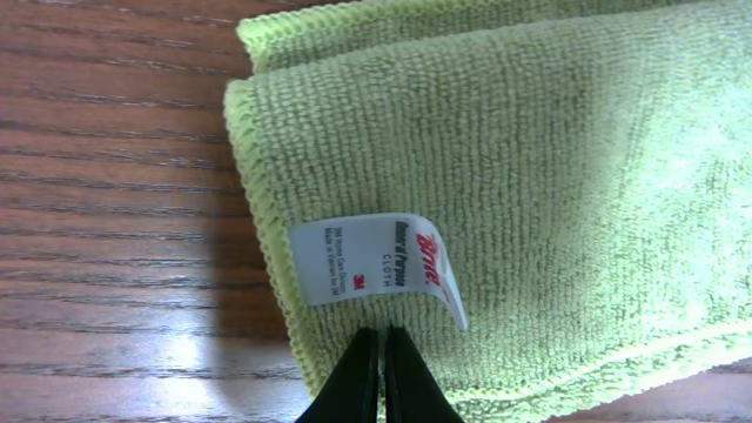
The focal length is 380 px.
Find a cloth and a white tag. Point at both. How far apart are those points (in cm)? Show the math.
Cloth: pixel (534, 121), depth ≈ 7.6 cm
White tag: pixel (369, 254), depth ≈ 8.0 cm
Difference in the image plane ≈ 4.2 cm
Depth difference = 8.0 - 7.6 = 0.4 cm
Total distance = √(difference in the image plane² + depth difference²) = √(4.2² + 0.4²) = 4.2 cm
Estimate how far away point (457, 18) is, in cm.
8.3
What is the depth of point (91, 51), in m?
0.080
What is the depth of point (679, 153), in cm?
8.2
